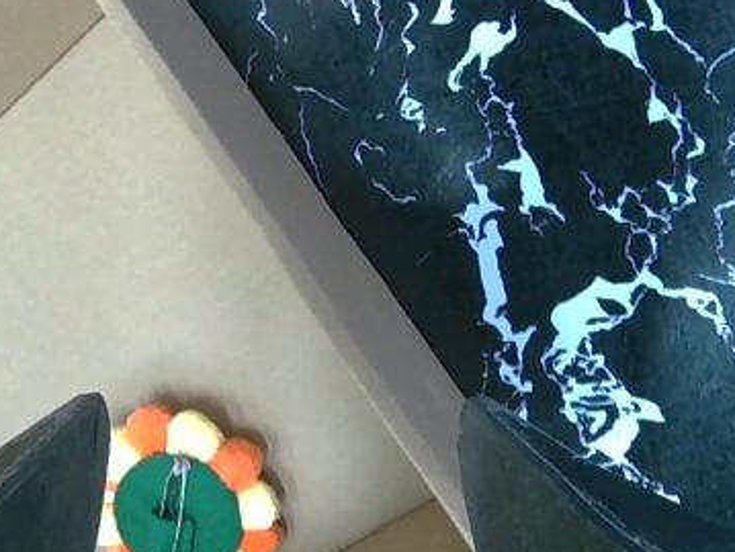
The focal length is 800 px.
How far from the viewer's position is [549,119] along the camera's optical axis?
0.728ft

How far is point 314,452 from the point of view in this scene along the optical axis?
0.247 metres

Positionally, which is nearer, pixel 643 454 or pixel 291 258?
pixel 291 258

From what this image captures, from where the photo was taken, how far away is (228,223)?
24.2 cm

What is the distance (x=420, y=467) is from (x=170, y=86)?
3.95 inches

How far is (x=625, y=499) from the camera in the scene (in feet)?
0.315

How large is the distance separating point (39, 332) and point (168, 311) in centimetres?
4.9

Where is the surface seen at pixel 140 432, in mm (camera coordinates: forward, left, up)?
(243, 71, -49)

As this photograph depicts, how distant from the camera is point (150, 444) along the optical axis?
24.3 cm

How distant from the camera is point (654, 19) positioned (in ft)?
0.701

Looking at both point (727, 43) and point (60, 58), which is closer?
point (727, 43)

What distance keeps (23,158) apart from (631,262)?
0.616ft

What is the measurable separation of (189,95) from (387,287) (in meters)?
0.086

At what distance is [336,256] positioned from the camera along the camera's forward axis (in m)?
0.206

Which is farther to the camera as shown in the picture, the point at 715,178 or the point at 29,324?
the point at 29,324

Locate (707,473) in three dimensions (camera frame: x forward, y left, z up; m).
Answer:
(0.226, -0.093, -0.054)

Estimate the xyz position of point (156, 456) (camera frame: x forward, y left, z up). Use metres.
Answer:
(0.241, 0.065, -0.056)

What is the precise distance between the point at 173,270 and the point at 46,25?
8.0 cm

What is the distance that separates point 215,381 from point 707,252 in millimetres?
145

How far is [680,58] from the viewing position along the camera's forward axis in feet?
0.701

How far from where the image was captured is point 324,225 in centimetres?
21.5

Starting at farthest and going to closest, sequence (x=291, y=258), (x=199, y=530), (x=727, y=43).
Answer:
(x=199, y=530), (x=727, y=43), (x=291, y=258)

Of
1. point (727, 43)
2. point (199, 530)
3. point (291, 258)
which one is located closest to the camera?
point (291, 258)
